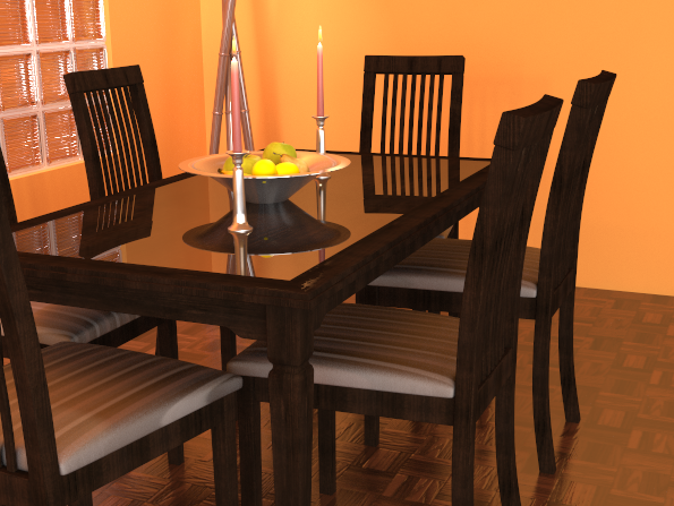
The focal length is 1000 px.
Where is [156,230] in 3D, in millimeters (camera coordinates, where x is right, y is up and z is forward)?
(-312, 39, 1734)

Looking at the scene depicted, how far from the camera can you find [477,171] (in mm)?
2299

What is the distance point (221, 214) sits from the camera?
1.86 m

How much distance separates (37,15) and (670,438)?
6.89 ft

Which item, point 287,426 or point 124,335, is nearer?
point 287,426

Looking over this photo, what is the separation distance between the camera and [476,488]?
202 cm

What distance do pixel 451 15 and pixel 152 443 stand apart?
2.38 metres

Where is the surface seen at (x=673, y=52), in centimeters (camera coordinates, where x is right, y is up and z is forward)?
(104, 62, 320)

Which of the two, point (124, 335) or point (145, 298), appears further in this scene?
point (124, 335)

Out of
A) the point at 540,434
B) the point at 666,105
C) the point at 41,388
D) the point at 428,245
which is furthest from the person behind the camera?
the point at 666,105

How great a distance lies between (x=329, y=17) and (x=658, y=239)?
136 centimetres

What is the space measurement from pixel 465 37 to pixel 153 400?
233cm

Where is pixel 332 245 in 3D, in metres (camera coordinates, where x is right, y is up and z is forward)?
(-0.01, 0.01, 1.62)

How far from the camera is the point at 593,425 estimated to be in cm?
233

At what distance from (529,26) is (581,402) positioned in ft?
4.63

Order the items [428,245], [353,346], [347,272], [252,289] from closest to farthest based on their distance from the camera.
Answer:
[252,289] < [347,272] < [353,346] < [428,245]

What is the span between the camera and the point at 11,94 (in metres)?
2.89

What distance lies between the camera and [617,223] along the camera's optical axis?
3.38 m

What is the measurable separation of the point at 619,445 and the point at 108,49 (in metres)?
2.05

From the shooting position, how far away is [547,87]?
3.37 metres

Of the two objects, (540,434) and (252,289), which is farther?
(540,434)

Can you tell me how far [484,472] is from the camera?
209 cm

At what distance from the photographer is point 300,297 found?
1350 millimetres
